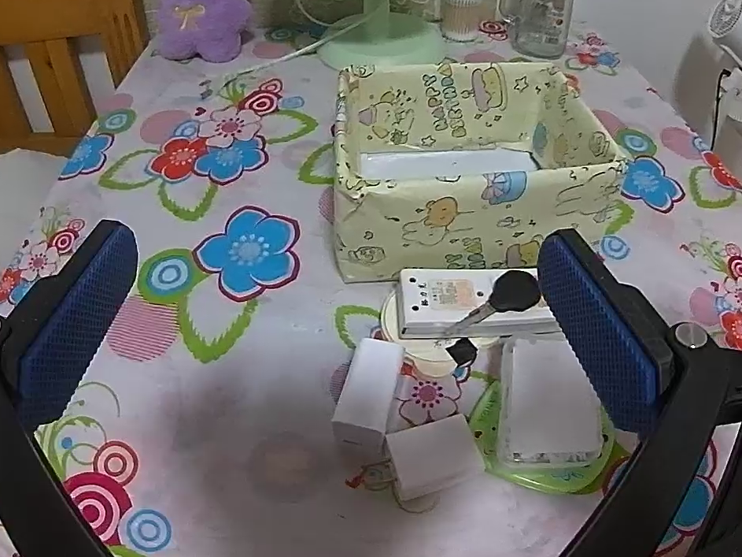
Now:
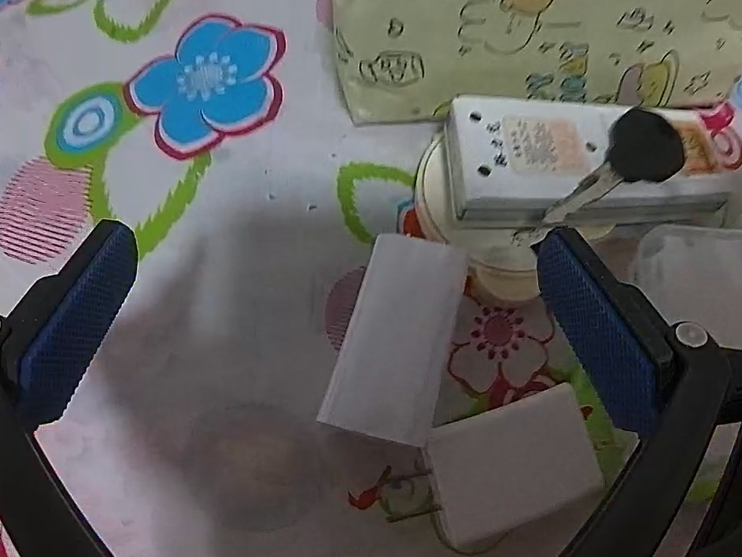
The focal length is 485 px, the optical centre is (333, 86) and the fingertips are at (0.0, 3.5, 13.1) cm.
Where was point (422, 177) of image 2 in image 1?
[384, 312]
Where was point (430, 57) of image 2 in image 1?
[387, 248]
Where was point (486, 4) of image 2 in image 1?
[416, 223]
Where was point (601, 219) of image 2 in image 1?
[485, 332]
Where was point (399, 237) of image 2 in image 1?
[373, 341]
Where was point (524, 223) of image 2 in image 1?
[439, 335]
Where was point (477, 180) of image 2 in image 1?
[411, 313]
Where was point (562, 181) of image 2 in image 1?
[460, 313]
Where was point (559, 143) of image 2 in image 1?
[460, 293]
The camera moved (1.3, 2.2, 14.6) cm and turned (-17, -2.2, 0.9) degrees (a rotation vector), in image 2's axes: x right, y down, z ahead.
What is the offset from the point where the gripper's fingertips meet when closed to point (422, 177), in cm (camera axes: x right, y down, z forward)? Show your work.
In image 1: (384, 312)
Lens distortion: too large to triangulate
Estimated depth ≈ 18.0 cm
Right of the camera ≈ 3.4 cm
Down from the camera ≈ 3.5 cm
Offset = (right, down, depth) - fingertips = (3.4, 3.5, 18.0) - (0.0, 3.5, 13.1) = (3.4, 0.0, 4.9) cm
Between the fingers? no
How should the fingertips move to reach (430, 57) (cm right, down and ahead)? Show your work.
In image 1: (387, 248)
Lens distortion: too large to triangulate
Estimated depth ≈ 16.9 cm
Right of the camera = (x - centre x) * depth / focal length = (430 - 333) * 16.9 / 485 = 3.4 cm
Down from the camera = (y - centre y) * depth / focal length = (57 - 86) * 16.9 / 485 = -1.0 cm
Offset = (right, down, depth) - fingertips = (3.4, -1.0, 16.9) - (0.0, 3.5, 13.1) = (3.4, -4.5, 3.8) cm
Between the fingers? no
